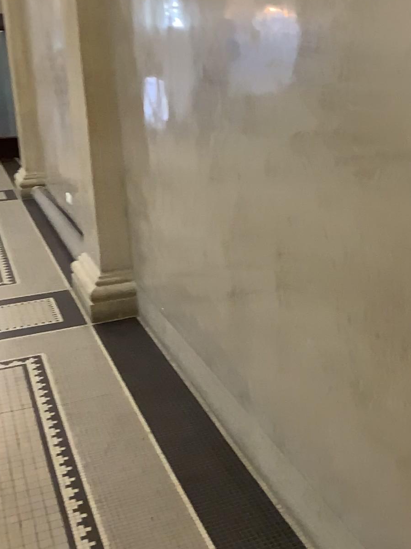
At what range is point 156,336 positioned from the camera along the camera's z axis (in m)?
4.06

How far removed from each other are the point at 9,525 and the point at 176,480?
22.9 inches

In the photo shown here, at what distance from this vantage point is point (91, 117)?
4200 millimetres

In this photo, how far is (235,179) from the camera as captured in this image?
2487 mm

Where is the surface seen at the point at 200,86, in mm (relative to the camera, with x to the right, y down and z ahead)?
(-18, -700, 2684)

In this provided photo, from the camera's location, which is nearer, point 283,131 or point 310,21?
point 310,21

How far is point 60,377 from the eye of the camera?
3.66 m

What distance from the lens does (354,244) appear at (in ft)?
5.82

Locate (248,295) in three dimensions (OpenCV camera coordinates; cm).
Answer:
(15, 7, 252)

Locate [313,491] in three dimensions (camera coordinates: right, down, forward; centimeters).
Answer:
(33, 66, 227)

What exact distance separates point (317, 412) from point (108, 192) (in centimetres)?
244

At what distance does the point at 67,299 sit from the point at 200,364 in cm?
171

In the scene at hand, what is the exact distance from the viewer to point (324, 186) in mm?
1878

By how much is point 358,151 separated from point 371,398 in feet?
2.01

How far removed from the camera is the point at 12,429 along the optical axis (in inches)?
126

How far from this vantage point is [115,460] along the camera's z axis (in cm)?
290

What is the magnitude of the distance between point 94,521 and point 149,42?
197 centimetres

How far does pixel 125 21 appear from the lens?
370cm

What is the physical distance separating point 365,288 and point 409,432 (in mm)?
345
